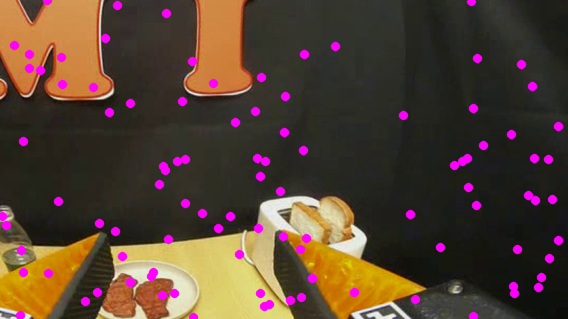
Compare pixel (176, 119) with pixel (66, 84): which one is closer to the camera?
Pixel (66, 84).
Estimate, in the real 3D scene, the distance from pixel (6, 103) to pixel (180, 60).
41.0 centimeters.
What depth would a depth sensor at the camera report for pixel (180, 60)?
67.3 centimeters.
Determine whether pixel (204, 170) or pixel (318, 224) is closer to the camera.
Pixel (318, 224).
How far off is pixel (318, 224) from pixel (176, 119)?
41.6 centimeters.
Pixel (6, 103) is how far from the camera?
52.5 centimeters.
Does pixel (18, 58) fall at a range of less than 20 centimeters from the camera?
No.
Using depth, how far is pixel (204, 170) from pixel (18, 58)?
51.7 centimeters.
